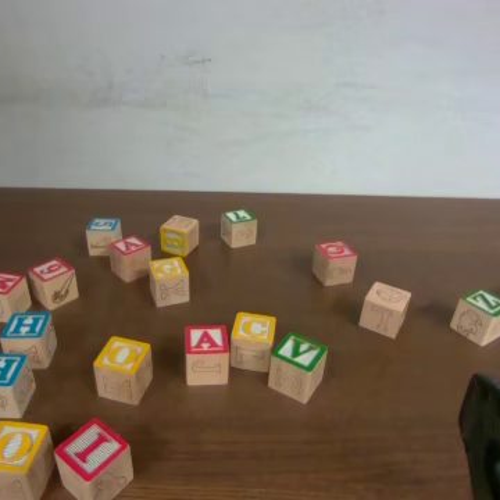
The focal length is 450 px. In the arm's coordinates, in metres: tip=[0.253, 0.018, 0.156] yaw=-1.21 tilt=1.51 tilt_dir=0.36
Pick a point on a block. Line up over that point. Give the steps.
Block: at (122, 363)
Spot straight below the gripper: below the picture
Gap right in the picture ≈ -0.058 m
Gap up in the picture ≈ 0.156 m
Picture right, in the arm's axes = (cos(yaw), sin(yaw)) = (cos(-1.21), sin(-1.21)) = (0.353, -0.936)
Picture up, in the arm's axes = (-sin(yaw), cos(yaw)) = (0.936, 0.353)
Move = gap right × picture right + gap up × picture up = -0.058 × (0.353, -0.936) + 0.156 × (0.936, 0.353) = (0.126, 0.109) m
Goal = tip + move = (0.253, 0.018) + (0.126, 0.109) = (0.379, 0.127) m
Length of the move = √(0.126² + 0.109²) = 0.167 m
Lined up to begin with (within 0.02 m)? 0.167 ≥ 0.02, so no
